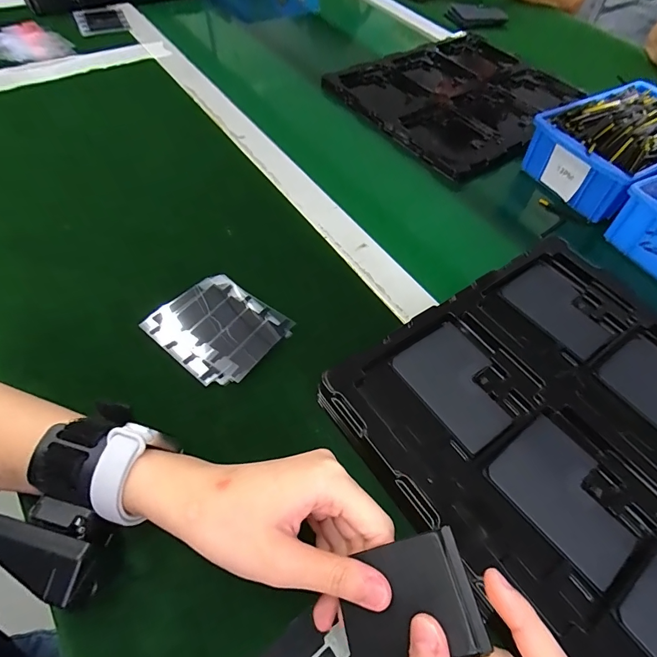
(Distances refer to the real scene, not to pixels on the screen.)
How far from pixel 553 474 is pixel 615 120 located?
0.42m

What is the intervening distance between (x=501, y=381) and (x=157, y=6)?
35.96 inches

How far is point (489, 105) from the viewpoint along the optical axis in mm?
627

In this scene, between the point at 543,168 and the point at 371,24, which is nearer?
the point at 543,168

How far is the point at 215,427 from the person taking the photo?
0.30 metres

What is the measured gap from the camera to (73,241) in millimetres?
412

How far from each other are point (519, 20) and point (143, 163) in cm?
83.0

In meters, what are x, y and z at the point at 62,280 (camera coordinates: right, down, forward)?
(-0.242, -0.042, 0.383)

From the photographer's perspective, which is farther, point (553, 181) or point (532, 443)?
point (553, 181)

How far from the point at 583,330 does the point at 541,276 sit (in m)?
0.07

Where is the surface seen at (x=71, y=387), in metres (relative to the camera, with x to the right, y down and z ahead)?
(-0.198, 0.047, 0.319)

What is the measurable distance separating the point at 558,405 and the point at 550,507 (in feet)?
0.24

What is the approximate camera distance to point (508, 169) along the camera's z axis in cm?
52.8

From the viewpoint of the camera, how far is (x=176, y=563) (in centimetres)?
24.6

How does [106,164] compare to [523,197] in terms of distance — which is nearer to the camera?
[106,164]

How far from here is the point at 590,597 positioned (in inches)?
8.32

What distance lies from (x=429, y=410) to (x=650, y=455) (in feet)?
0.51

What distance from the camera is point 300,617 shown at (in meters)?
0.23

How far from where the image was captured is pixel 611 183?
414 mm

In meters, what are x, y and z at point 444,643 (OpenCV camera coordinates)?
(0.048, 0.129, 0.152)

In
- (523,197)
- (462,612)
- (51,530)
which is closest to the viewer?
(462,612)

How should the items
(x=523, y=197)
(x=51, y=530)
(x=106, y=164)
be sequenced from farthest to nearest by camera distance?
(x=523, y=197) → (x=106, y=164) → (x=51, y=530)

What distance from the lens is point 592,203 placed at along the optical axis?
1.441 feet
